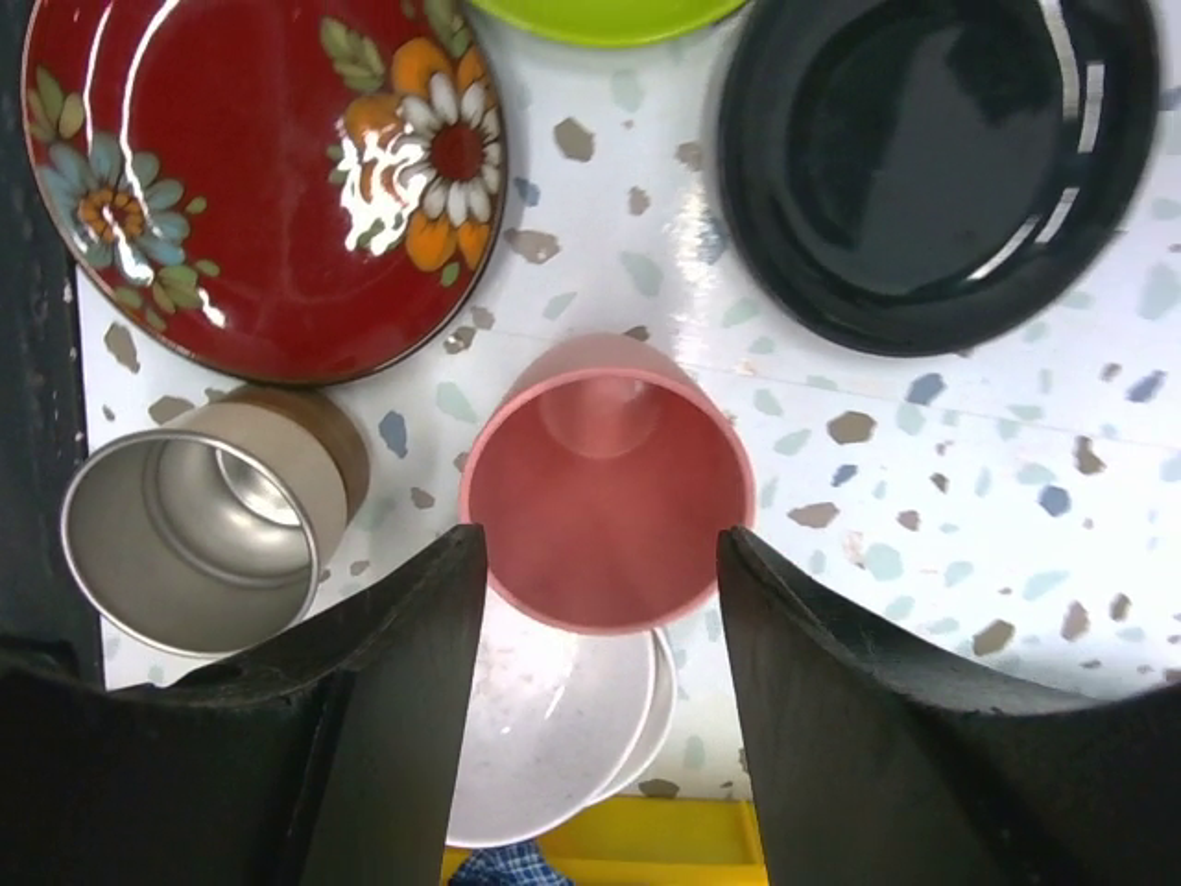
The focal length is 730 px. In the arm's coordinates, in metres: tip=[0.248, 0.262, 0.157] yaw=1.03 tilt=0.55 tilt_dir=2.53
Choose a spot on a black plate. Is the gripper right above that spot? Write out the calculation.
Black plate: pixel (932, 157)
Spot straight below the gripper: (586, 380)
Offset right in the picture: about 0.126 m
Offset up in the picture: about 0.082 m
Picture right, in the arm's axes = (cos(yaw), sin(yaw)) = (cos(1.03), sin(1.03)) = (0.515, 0.857)
Picture up, in the arm's axes = (-sin(yaw), cos(yaw)) = (-0.857, 0.515)
Move = offset right * picture right + offset up * picture up = 0.126 * (0.515, 0.857) + 0.082 * (-0.857, 0.515) = (-0.005, 0.150) m
New position = tip + move = (0.248, 0.262) + (-0.005, 0.150) = (0.243, 0.412) m
Length of the move = sqrt((-0.005)^2 + 0.150^2) = 0.150 m
Lined up (within 0.02 m)? 0.150 >= 0.02, so no
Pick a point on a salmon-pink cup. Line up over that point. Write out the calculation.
Salmon-pink cup: pixel (609, 475)
Spot straight below the gripper: (586, 380)
Offset right in the picture: about 0.009 m
Offset up in the picture: about -0.034 m
Picture right, in the arm's axes = (cos(yaw), sin(yaw)) = (cos(1.03), sin(1.03)) = (0.515, 0.857)
Picture up, in the arm's axes = (-sin(yaw), cos(yaw)) = (-0.857, 0.515)
Move = offset right * picture right + offset up * picture up = 0.009 * (0.515, 0.857) + (-0.034) * (-0.857, 0.515) = (0.034, -0.010) m
New position = tip + move = (0.248, 0.262) + (0.034, -0.010) = (0.282, 0.252) m
Length of the move = sqrt(0.034^2 + (-0.010)^2) = 0.035 m
Lined up already (within 0.02 m)? 0.035 >= 0.02, so no
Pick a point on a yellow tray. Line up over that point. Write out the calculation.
Yellow tray: pixel (630, 838)
Spot straight below the gripper: (586, 380)
Offset right in the picture: about 0.017 m
Offset up in the picture: about -0.208 m
Picture right, in the arm's axes = (cos(yaw), sin(yaw)) = (cos(1.03), sin(1.03)) = (0.515, 0.857)
Picture up, in the arm's axes = (-sin(yaw), cos(yaw)) = (-0.857, 0.515)
Move = offset right * picture right + offset up * picture up = 0.017 * (0.515, 0.857) + (-0.208) * (-0.857, 0.515) = (0.187, -0.093) m
New position = tip + move = (0.248, 0.262) + (0.187, -0.093) = (0.435, 0.169) m
Length of the move = sqrt(0.187^2 + (-0.093)^2) = 0.209 m
Lined up already (within 0.02 m)? 0.209 >= 0.02, so no
